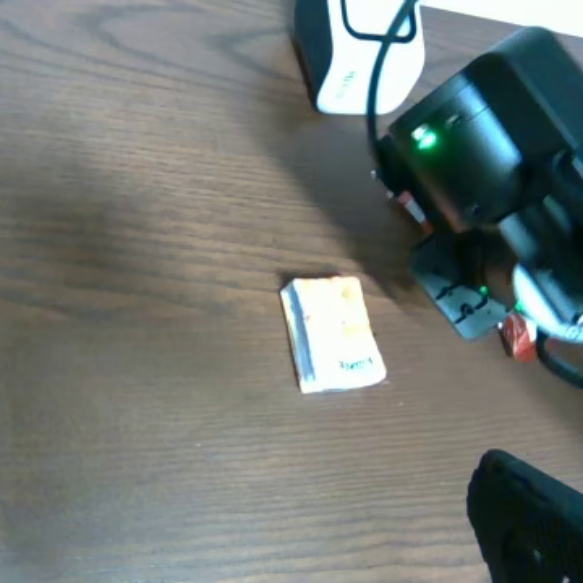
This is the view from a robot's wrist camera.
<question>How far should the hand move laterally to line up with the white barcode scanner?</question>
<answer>9 cm right</answer>
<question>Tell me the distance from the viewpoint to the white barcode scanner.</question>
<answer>about 40 cm</answer>
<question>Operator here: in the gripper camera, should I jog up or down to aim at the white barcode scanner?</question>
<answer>up</answer>
